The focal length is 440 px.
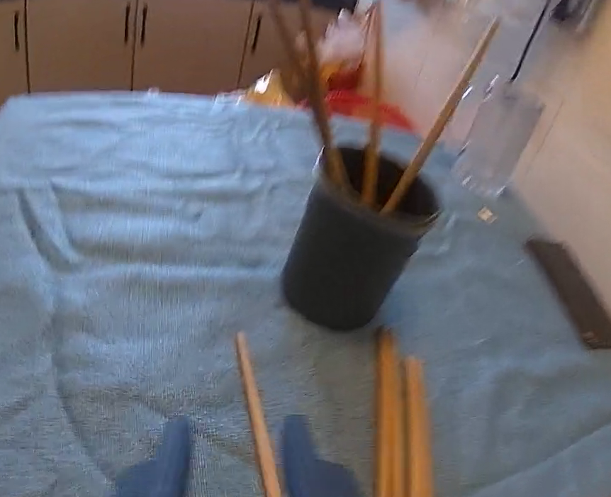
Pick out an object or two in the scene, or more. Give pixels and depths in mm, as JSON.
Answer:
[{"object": "dark cup", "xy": [354, 262], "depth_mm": 256}, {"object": "teal cloth", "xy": [99, 305], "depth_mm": 249}]

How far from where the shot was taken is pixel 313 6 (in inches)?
51.38

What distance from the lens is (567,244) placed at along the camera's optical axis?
62.2 cm

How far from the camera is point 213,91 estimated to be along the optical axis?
4.704 feet

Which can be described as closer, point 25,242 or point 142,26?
point 25,242

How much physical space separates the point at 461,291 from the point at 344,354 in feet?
0.49

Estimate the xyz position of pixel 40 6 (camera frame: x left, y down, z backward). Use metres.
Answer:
(0.776, -0.811, -1.038)

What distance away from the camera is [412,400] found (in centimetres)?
26.0

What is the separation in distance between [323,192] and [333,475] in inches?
7.07

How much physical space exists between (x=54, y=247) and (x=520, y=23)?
841mm

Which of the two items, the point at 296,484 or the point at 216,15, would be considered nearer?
the point at 296,484

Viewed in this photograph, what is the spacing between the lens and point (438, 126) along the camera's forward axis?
0.27 m

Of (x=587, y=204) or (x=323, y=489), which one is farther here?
(x=587, y=204)

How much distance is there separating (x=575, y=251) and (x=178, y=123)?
0.61 meters

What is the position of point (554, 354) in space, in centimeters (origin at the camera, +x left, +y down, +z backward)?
(-23.5, 8.6, -34.9)

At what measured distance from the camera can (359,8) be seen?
4.297 feet

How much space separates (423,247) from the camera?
40.3 centimetres

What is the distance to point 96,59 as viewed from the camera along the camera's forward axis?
4.036 ft
